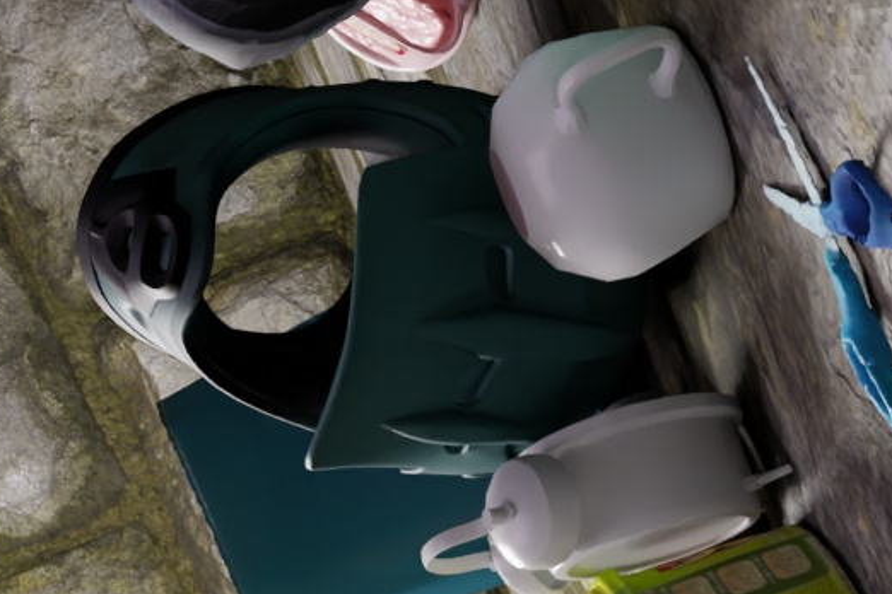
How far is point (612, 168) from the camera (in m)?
0.530
